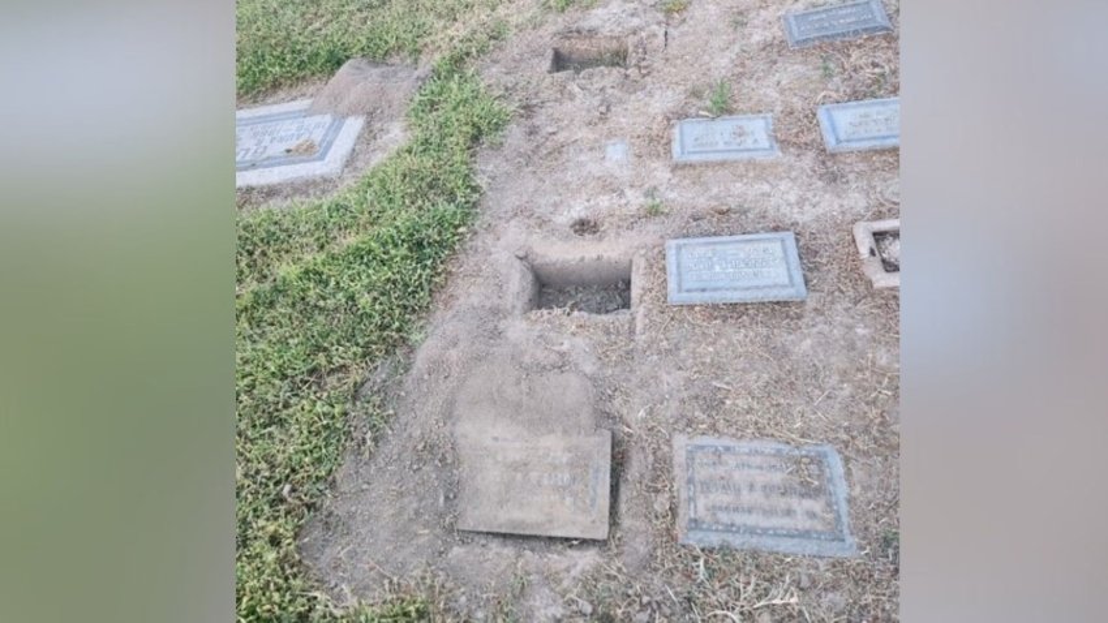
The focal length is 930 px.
From the image, estimate how long the flat grave marker at pixel (761, 497) really is.
a: 1.1 feet b: 2.8 feet c: 1.7 feet d: 4.6 feet
Answer: c: 1.7 feet
Tell me: the rectangular hole in ground at pixel (583, 286) or the flat grave marker at pixel (761, 497), which is nearer the camera?
a: the flat grave marker b: the rectangular hole in ground
Answer: a: the flat grave marker
Can u tell how long the rectangular hole in ground at pixel (583, 286) is
a: 1.2 feet b: 0.5 feet c: 0.2 feet
Answer: a: 1.2 feet
how far the rectangular hole in ground at pixel (583, 286) from the flat grave marker at pixel (761, 497)
a: 1.9 feet b: 3.5 feet
Answer: b: 3.5 feet
